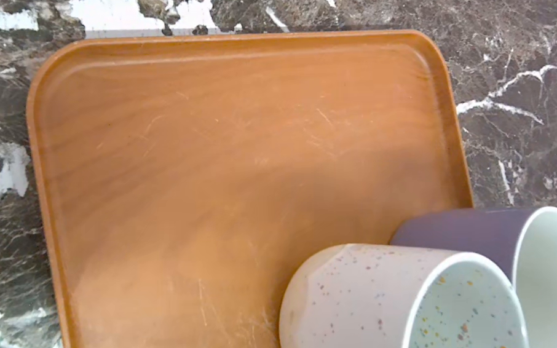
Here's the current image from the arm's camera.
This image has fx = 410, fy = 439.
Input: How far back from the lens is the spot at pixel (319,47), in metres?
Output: 0.286
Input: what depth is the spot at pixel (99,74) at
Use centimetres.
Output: 19.9
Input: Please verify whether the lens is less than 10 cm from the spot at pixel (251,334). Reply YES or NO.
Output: NO.
